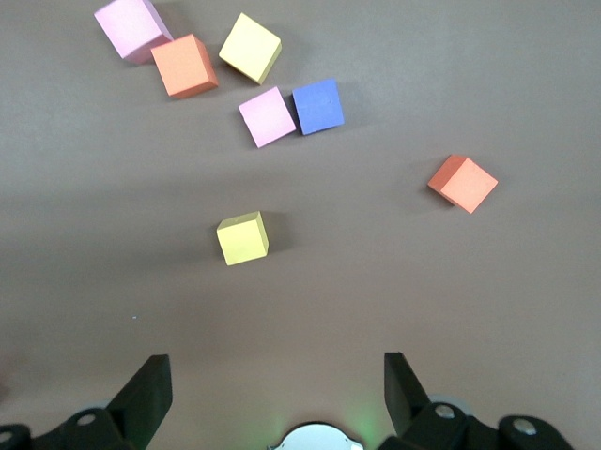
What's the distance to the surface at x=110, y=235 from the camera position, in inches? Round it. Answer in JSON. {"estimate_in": 24}
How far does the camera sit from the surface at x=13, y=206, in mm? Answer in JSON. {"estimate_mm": 583}
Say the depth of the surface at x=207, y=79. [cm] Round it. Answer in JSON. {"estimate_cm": 48}
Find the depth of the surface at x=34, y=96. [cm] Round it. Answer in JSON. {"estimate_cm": 54}
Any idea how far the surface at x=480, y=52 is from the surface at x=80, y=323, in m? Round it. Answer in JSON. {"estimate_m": 0.79}
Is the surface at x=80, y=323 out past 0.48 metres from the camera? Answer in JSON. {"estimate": true}
